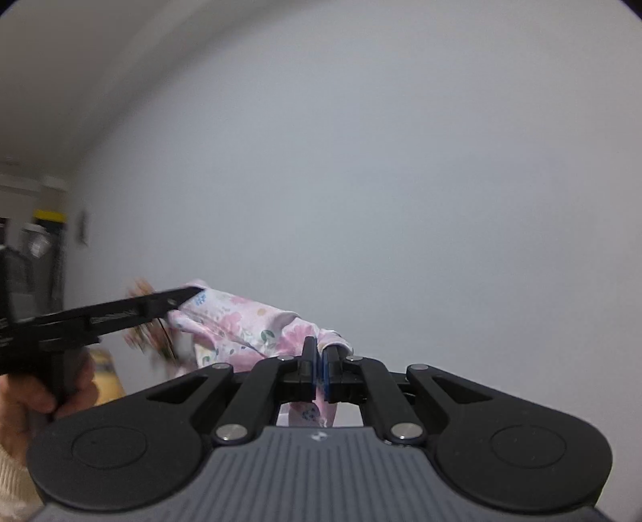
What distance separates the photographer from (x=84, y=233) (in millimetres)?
1877

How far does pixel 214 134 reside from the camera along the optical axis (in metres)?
1.09

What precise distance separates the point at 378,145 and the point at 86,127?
2.37m

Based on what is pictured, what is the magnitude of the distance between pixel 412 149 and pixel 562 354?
2.125ft

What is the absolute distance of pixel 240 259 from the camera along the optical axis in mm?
1008

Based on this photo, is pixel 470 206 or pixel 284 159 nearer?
pixel 470 206

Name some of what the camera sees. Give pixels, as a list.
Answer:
- pink floral garment [241, 321]

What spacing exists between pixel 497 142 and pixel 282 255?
0.70m

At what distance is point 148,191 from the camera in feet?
4.37

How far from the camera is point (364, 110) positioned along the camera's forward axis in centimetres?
78.2

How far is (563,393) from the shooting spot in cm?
51.1

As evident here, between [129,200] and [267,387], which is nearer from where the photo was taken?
[267,387]

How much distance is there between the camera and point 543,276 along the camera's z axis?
56.3 centimetres

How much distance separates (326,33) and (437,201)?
77.4cm

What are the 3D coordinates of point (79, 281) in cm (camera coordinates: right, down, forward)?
(-207.8, 5.2, 194.9)

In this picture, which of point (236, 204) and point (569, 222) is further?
point (236, 204)

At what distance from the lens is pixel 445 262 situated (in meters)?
0.69

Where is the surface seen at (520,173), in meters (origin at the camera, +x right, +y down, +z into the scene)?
(0.480, -0.246, 0.584)
